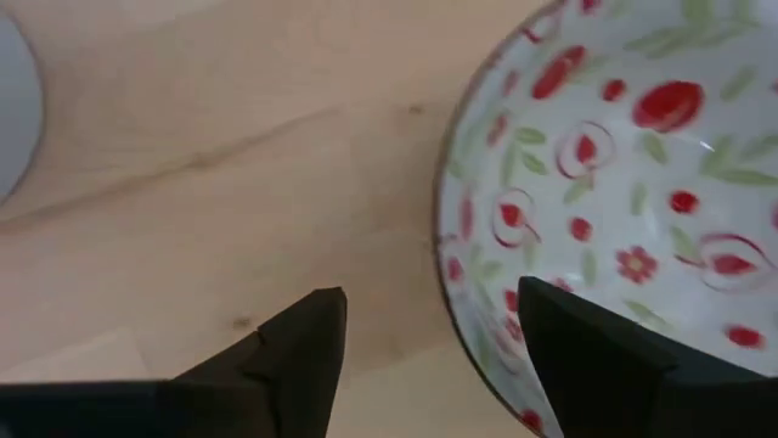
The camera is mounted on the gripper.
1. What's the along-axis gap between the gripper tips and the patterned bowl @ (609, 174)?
~0.034 m.
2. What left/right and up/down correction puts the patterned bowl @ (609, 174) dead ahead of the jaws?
Right 0.064 m, up 0.025 m.
